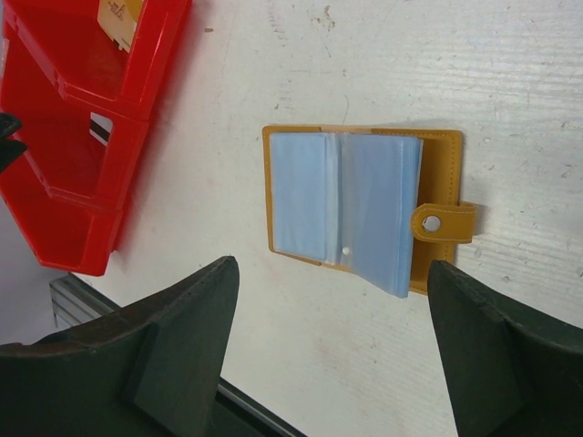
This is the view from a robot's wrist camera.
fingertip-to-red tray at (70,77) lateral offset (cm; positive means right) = -22.9
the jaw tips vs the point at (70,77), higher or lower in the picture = lower
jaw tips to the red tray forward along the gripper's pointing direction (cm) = 22.9
